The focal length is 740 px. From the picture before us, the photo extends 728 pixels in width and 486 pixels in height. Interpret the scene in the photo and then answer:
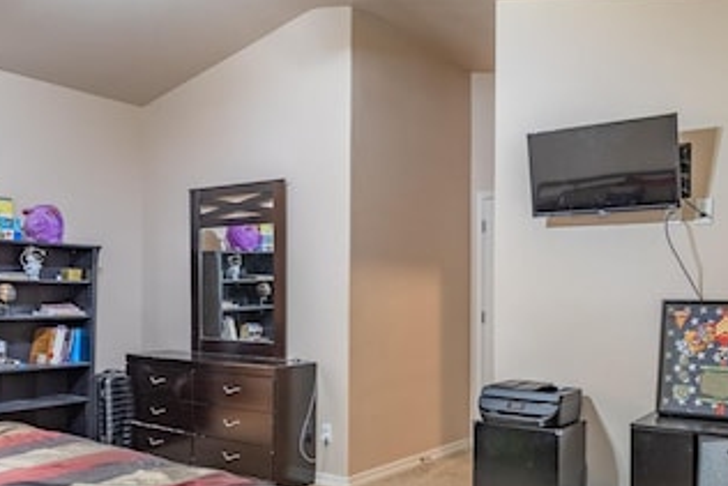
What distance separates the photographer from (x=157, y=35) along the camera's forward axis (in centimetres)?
472

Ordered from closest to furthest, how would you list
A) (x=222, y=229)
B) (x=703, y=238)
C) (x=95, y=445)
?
(x=95, y=445), (x=703, y=238), (x=222, y=229)

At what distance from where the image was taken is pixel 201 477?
2101mm

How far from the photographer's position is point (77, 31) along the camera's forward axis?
179 inches

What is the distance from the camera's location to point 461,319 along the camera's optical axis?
552cm

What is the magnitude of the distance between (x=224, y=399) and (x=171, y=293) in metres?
1.29

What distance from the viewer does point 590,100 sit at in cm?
369

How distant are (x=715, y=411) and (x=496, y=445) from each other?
0.98 meters

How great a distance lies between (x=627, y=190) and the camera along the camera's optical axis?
3388mm

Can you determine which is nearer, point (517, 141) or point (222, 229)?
point (517, 141)

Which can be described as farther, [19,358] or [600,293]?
[19,358]

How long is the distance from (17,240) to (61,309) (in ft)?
1.82

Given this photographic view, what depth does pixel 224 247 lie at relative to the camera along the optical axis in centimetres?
513

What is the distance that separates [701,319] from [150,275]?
3991 mm

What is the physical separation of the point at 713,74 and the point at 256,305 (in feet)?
10.0

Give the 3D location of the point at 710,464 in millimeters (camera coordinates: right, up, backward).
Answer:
(1404, -898, -2892)

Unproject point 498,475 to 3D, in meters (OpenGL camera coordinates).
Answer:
(0.64, -1.11, -3.44)

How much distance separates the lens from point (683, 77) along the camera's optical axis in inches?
136

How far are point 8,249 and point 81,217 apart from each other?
63cm

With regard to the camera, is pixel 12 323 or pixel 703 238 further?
pixel 12 323

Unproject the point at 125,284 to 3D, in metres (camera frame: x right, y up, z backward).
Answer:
(-1.80, -0.33, -5.66)

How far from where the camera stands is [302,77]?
479cm

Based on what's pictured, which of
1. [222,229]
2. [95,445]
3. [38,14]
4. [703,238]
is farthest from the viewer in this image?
[222,229]
